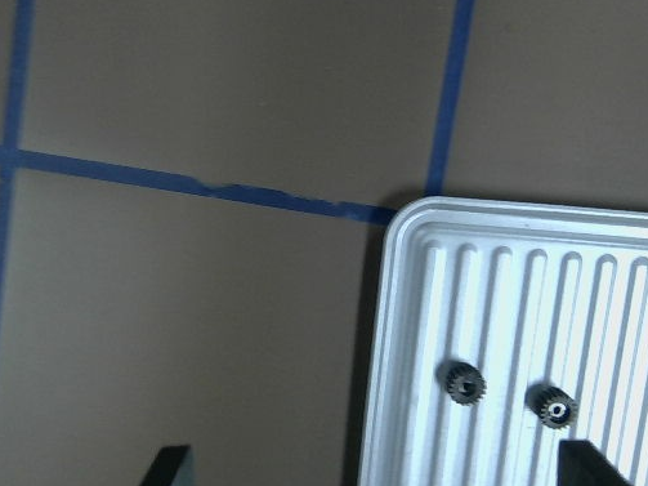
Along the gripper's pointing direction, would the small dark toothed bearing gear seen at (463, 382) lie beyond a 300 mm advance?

no

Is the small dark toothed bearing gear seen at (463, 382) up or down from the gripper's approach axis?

down

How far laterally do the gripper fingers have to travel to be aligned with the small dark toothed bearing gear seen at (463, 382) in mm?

65 mm right

